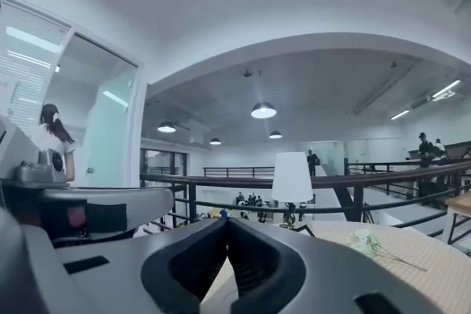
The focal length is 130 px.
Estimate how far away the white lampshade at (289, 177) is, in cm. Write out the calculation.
Actual size ≈ 12.1 cm
Edges: (274, 177), (309, 177)
Apparent size = 309 - 274 = 35 px
Distance = focal length * actual size / apparent size = 130 * 12.1 / 35 = 44.9 cm
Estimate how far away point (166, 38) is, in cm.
156.2
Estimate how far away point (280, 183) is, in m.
0.448
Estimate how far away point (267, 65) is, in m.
2.448
